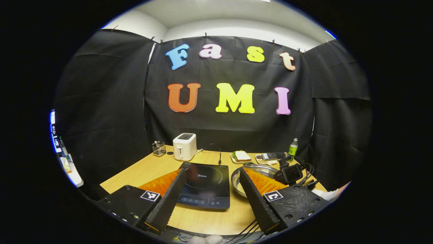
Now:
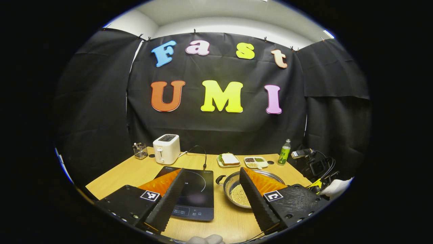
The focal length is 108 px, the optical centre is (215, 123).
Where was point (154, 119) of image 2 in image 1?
[171, 119]
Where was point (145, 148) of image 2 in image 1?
[163, 146]
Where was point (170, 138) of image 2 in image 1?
[188, 137]
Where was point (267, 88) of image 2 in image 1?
[277, 90]
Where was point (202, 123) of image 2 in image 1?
[217, 123]
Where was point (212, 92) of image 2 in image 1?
[226, 94]
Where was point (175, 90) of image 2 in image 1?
[191, 92]
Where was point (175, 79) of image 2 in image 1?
[191, 81]
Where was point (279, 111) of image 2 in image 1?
[288, 112]
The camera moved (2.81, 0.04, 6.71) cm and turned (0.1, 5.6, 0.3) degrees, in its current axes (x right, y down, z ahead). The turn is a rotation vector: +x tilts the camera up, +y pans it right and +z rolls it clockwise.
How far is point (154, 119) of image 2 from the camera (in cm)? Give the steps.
In image 1: (171, 119)
Lens distortion: too large to triangulate
Depth by eye ≈ 76.3 cm
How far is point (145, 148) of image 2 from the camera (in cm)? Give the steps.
In image 1: (163, 146)
Lens distortion: too large to triangulate
Depth by eye ≈ 57.4 cm
